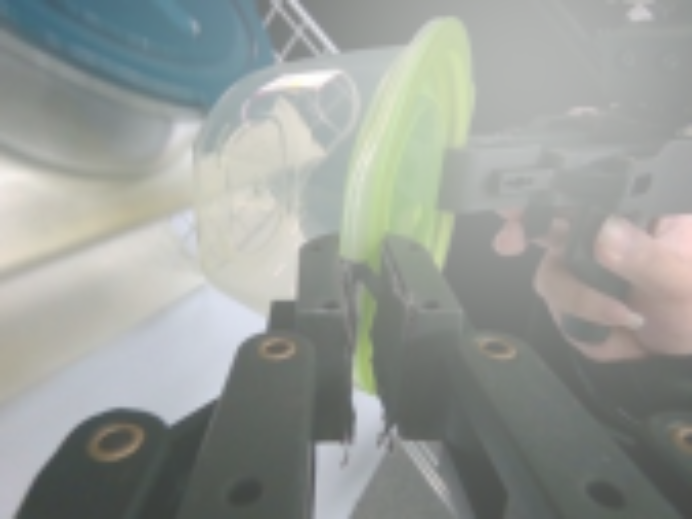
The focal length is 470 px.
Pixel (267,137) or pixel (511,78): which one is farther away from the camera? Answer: pixel (511,78)
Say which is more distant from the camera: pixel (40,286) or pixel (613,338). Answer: pixel (40,286)
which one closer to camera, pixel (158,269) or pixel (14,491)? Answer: pixel (14,491)
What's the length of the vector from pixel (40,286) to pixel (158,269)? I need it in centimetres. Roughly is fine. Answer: 10 cm
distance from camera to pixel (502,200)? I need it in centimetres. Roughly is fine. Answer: 19 cm
